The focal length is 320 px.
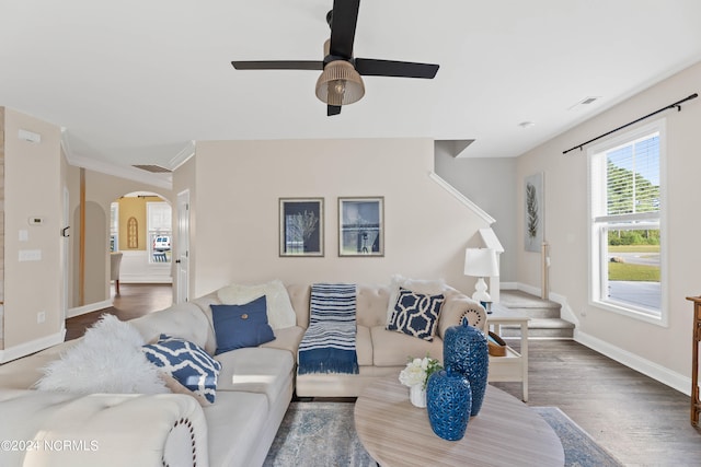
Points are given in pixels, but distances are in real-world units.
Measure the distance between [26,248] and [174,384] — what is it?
3541 millimetres

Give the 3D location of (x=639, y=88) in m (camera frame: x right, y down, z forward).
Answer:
(2.65, -1.34, 2.93)

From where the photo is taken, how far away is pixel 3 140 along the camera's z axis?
3377 mm

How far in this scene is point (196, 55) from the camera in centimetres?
236

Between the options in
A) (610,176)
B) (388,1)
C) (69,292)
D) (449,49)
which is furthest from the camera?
(69,292)

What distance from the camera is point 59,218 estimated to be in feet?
12.9

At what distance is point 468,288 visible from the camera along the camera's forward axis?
425 centimetres

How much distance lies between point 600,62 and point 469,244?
2.33 meters

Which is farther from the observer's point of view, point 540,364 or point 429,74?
point 540,364

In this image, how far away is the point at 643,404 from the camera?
2443mm

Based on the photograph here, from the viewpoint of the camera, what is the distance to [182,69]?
8.36 feet

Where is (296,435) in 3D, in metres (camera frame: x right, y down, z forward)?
(-0.35, 1.32, 2.07)

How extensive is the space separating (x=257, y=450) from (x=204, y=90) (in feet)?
9.36

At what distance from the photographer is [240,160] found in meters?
4.38

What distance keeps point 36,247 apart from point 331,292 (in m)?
3.48

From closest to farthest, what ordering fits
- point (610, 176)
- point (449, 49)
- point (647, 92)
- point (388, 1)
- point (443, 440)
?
1. point (443, 440)
2. point (388, 1)
3. point (449, 49)
4. point (647, 92)
5. point (610, 176)

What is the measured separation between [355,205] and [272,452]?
9.81ft

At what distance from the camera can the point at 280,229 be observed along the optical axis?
14.3ft

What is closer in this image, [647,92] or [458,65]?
[458,65]

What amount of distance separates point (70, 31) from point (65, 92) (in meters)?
1.20

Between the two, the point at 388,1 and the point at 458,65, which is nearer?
the point at 388,1

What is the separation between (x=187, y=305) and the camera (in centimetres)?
244

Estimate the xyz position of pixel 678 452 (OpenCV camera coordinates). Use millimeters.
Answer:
(1982, 1324, 1929)
